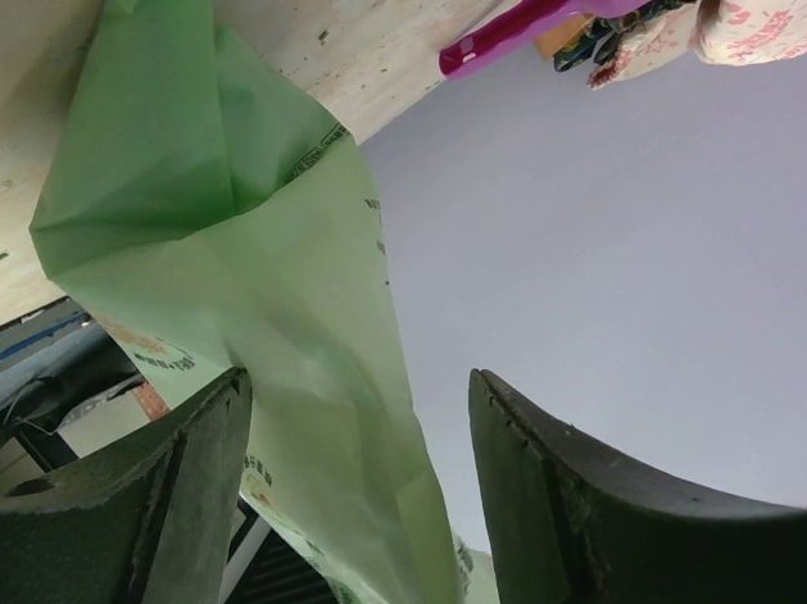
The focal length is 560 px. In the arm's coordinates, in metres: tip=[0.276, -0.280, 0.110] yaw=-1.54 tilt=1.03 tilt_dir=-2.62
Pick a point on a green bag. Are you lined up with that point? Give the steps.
Green bag: at (208, 240)
Spot straight below the gripper: (359, 379)
Error right in the picture ≈ -0.006 m
Error up in the picture ≈ 0.008 m
Picture right, in the arm's axes = (cos(yaw), sin(yaw)) = (cos(-1.54), sin(-1.54)) = (0.031, -1.000)
Picture up, in the arm's axes = (-sin(yaw), cos(yaw)) = (1.000, 0.031)
Move = error right × picture right + error up × picture up = -0.006 × (0.031, -1.000) + 0.008 × (1.000, 0.031) = (0.008, 0.006) m
New position = tip + move = (0.276, -0.280) + (0.008, 0.006) = (0.284, -0.274) m
Distance to move = √(0.008² + 0.006²) = 0.010 m
Lined up (within 0.02 m)? 0.010 < 0.02, so yes
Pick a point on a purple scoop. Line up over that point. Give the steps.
Purple scoop: at (503, 28)
Spot straight below the gripper: (359, 379)
Error right in the picture ≈ 0.189 m
Error up in the picture ≈ -0.273 m (measured in the arm's xy plane; from this camera angle, the point appears above the landing spot)
Picture right, in the arm's axes = (cos(yaw), sin(yaw)) = (cos(-1.54), sin(-1.54)) = (0.031, -1.000)
Picture up, in the arm's axes = (-sin(yaw), cos(yaw)) = (1.000, 0.031)
Move = error right × picture right + error up × picture up = 0.189 × (0.031, -1.000) + (-0.273) × (1.000, 0.031) = (-0.267, -0.197) m
New position = tip + move = (0.276, -0.280) + (-0.267, -0.197) = (0.009, -0.477) m
Distance to move = √((-0.267)² + (-0.197)²) = 0.332 m
Lined up before moving (within 0.02 m)? 0.332 ≥ 0.02, so no
